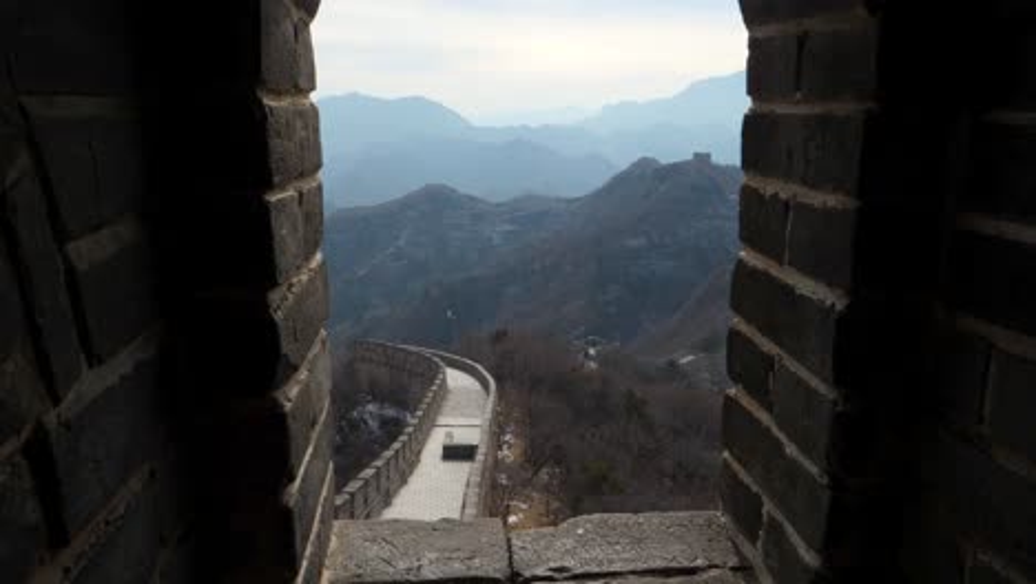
The spot at (1019, 105) appears at a camera distance of 162 centimeters.
The stone block at (102, 436) appears at a camera distance of 160 centimeters.
The z-distance from the camera to the spot at (917, 100) is 164 centimeters.
The depth of the spot at (45, 390) is 157 centimeters.
